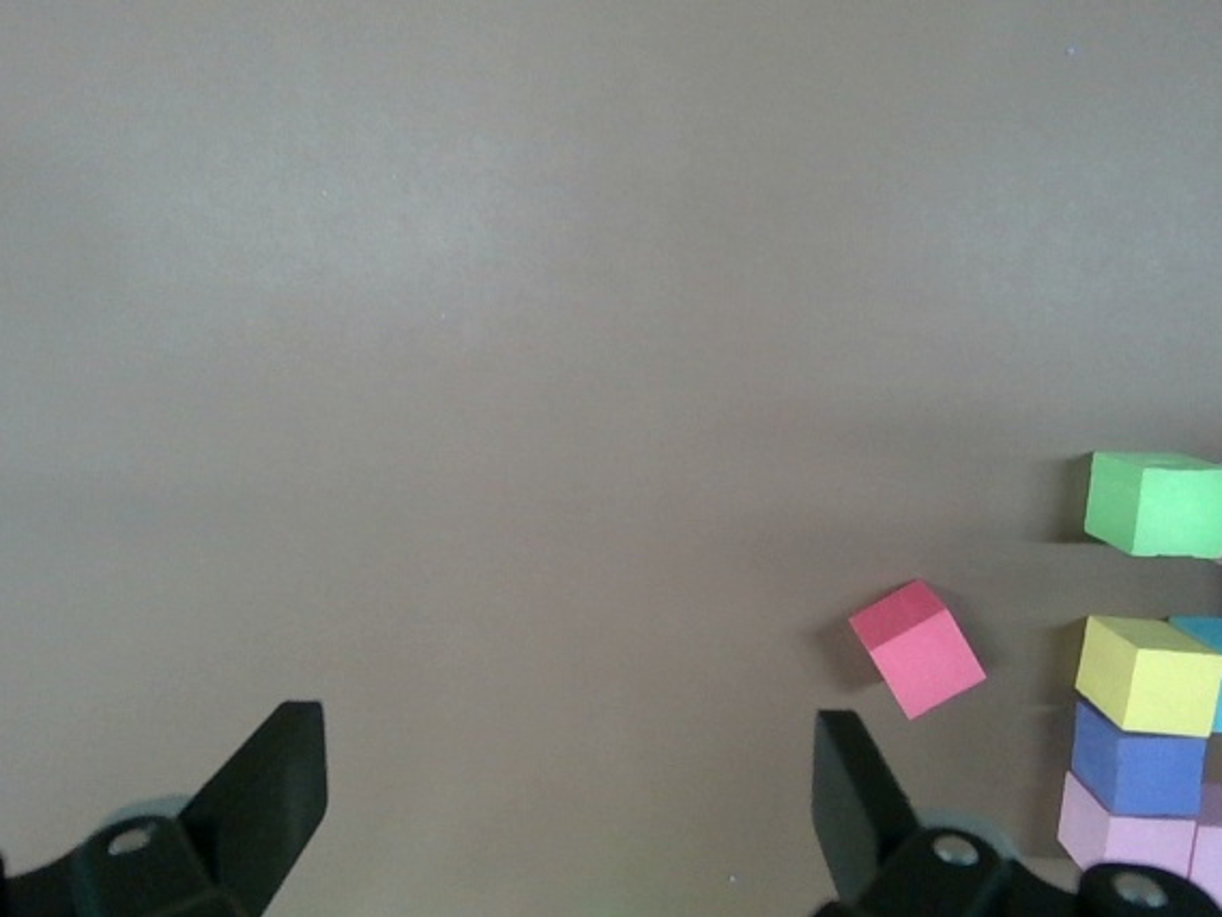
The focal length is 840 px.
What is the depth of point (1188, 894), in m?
0.10
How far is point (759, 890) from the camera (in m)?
0.67
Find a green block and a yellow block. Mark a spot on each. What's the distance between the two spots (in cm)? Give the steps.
Green block: pixel (1154, 503), depth: about 54.0 cm
Yellow block: pixel (1147, 675), depth: about 56.2 cm
Difference across the image: about 11.9 cm
Depth difference = 56.2 - 54.0 = 2.2 cm
Total distance = sqrt(difference across the image^2 + depth difference^2) = sqrt(11.9^2 + 2.2^2) = 12.1 cm
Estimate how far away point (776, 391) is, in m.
0.60
